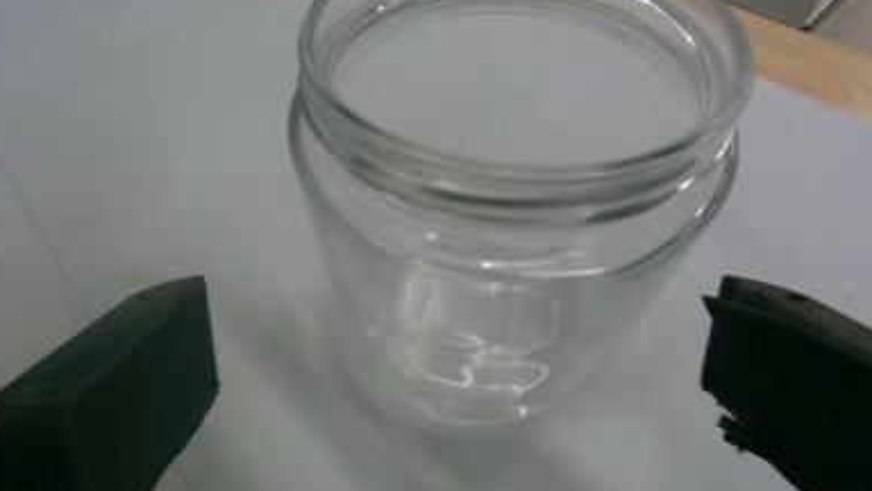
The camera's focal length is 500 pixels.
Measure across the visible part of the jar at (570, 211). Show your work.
Real size ≈ 16.2 cm
Opposite edges: (312, 211), (716, 211)
Size in the image = 716 − 312 = 404 px
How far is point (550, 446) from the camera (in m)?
0.145
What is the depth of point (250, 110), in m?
0.241
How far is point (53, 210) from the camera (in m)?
0.206
